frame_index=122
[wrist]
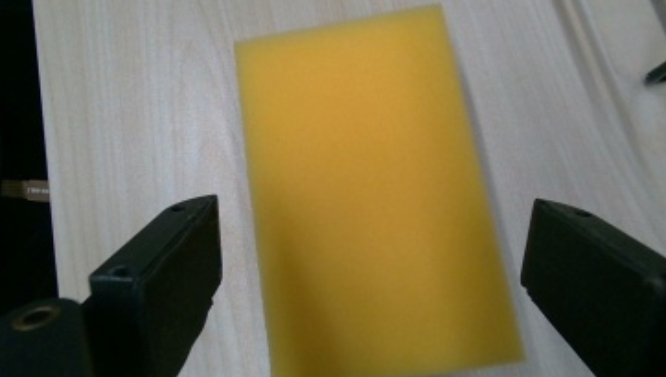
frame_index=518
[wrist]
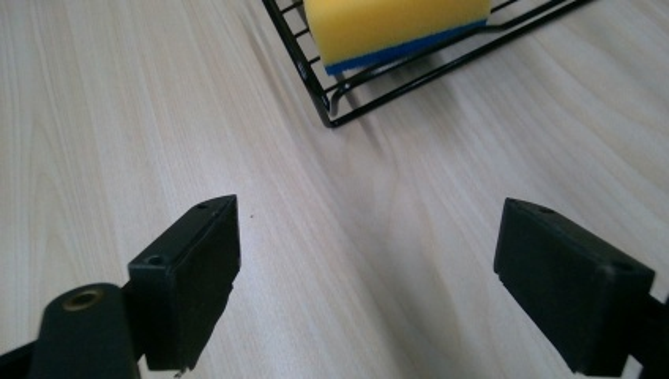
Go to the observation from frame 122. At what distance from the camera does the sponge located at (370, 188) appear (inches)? 4.5 in
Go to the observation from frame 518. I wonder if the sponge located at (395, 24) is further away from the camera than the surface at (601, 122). no
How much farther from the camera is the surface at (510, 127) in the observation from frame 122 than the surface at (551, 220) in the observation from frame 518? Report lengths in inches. 3.0 in
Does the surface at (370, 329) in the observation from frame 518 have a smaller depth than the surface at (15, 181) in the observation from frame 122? yes
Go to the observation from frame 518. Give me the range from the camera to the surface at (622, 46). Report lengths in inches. 6.5 in
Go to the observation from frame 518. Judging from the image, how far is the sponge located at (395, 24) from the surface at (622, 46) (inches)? 4.9 in
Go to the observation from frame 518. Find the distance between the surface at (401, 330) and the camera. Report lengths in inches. 5.7 in
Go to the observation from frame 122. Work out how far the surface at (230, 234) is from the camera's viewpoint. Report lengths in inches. 6.0 in
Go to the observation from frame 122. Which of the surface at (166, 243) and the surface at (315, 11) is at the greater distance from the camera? the surface at (315, 11)
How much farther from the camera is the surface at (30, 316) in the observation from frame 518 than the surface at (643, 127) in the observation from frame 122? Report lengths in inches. 1.3 in
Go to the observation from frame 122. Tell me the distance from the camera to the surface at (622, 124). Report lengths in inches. 5.8 in
